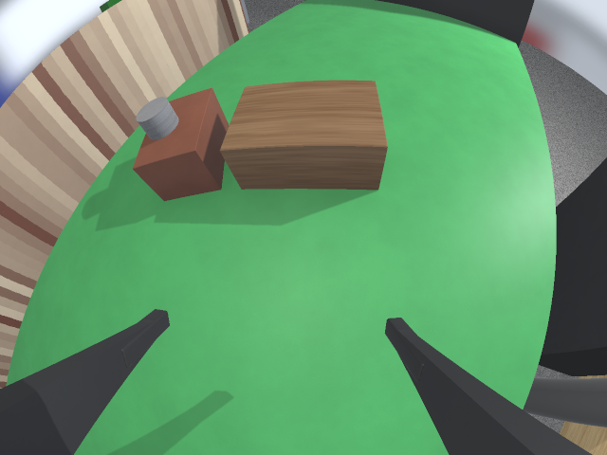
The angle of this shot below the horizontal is 64 degrees.
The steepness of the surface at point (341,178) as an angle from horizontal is 90 degrees.
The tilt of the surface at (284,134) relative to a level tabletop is 0 degrees.
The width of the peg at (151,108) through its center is 3.7 cm.
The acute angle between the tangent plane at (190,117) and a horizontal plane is 0 degrees.
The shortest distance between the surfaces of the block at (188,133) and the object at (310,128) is 2.3 cm.
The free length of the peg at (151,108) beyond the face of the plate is 2.7 cm.
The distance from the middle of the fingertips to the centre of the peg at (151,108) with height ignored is 22.8 cm.
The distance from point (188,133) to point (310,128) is 11.5 cm.
